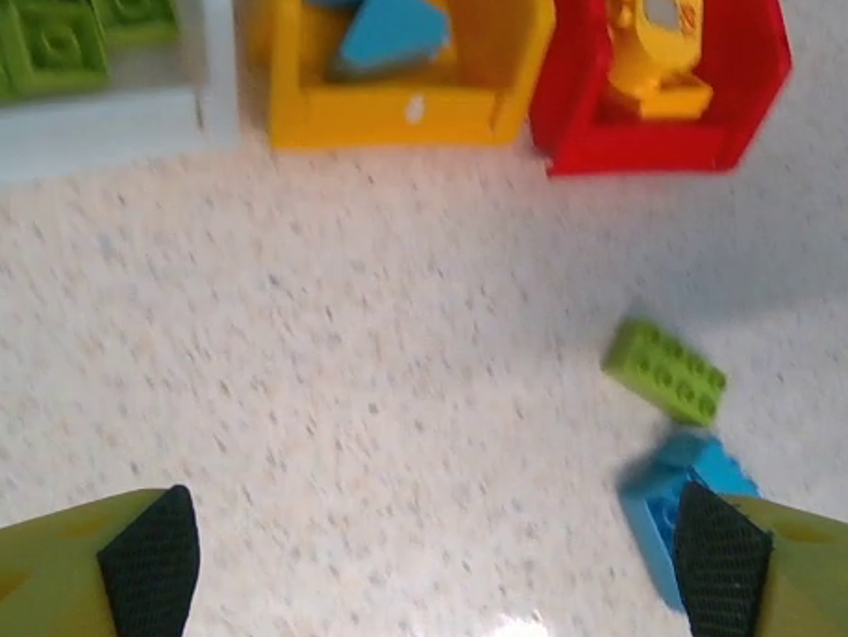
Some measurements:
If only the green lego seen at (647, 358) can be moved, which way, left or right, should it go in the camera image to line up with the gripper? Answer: left
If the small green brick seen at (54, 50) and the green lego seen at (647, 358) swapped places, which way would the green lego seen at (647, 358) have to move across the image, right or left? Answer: left
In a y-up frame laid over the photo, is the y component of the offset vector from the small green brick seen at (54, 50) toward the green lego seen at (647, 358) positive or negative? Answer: negative
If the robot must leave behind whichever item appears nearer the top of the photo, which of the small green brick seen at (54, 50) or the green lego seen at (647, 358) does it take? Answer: the green lego
